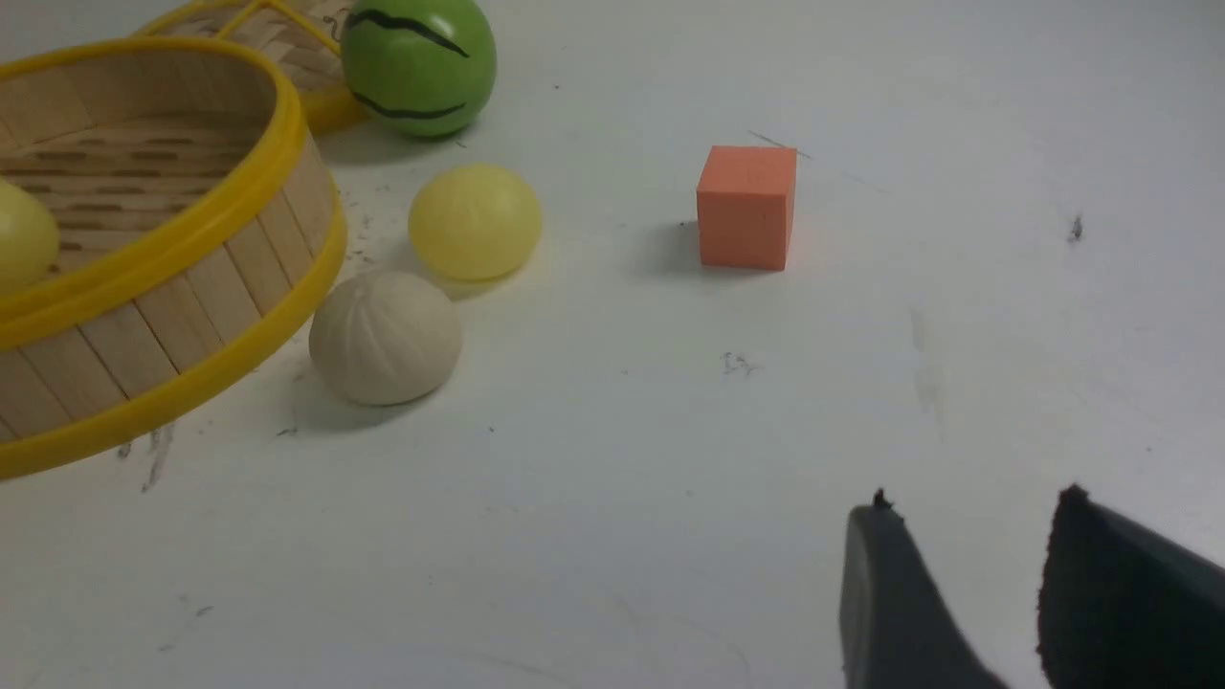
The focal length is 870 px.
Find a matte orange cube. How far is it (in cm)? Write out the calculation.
Position in the image: (746, 205)
Opposite edges: (740, 268), (749, 146)
Size in pixels = √((749 - 740)² + (268 - 146)²) = 122 px
True size ≈ 4.8 cm
Distance = focal length · true size / size in pixels = 870 · 4.8 / 122 = 34.2 cm
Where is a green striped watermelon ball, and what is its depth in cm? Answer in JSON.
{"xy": [418, 61], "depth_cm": 41.0}
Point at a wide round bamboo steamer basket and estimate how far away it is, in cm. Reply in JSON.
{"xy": [192, 240], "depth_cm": 29.7}
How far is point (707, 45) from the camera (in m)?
0.499
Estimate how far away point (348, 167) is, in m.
0.441
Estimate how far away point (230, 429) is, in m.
0.313
